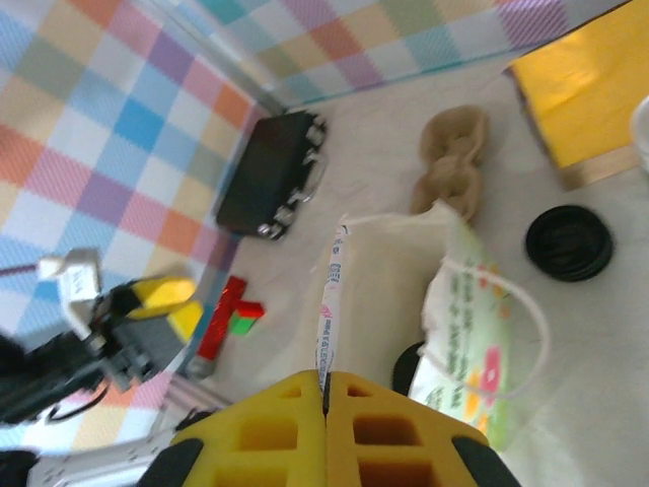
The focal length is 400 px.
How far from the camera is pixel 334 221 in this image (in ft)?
2.59

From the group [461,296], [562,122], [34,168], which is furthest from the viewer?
[34,168]

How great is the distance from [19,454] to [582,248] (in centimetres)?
77.8

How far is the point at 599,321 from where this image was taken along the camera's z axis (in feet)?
1.50

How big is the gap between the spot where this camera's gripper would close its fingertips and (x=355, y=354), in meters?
0.36

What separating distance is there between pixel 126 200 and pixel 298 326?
446 millimetres

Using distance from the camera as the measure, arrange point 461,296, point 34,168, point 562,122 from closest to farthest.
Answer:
point 461,296, point 562,122, point 34,168

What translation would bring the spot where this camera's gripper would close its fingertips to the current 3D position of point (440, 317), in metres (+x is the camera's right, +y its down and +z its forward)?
(0.095, 0.023, 0.225)

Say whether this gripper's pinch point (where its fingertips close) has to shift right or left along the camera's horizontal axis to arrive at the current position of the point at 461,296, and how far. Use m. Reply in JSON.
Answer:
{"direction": "right", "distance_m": 0.127}

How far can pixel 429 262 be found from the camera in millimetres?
529

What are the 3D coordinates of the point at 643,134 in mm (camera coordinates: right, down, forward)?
(305, -104, 372)

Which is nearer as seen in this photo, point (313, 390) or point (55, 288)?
point (313, 390)

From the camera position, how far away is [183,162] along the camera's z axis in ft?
3.01

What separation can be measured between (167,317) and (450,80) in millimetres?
652

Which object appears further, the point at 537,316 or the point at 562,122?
the point at 562,122

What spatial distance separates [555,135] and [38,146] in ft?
2.76

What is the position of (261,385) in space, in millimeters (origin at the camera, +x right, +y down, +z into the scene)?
(-110, 263, 747)

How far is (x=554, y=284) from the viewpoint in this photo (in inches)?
19.70

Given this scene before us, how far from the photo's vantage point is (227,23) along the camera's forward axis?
2.810 feet

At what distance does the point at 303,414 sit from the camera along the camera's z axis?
2.76 inches

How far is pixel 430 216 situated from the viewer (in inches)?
14.39

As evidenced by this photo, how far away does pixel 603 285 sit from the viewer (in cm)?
46.7

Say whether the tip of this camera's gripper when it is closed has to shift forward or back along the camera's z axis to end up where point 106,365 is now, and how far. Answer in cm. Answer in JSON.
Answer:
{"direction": "forward", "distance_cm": 26.4}

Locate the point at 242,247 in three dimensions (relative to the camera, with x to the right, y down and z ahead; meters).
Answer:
(-0.183, 0.005, 0.948)

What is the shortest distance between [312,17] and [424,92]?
0.857 feet

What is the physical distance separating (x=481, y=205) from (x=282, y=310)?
1.357 feet

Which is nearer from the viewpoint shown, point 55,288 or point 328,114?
point 55,288
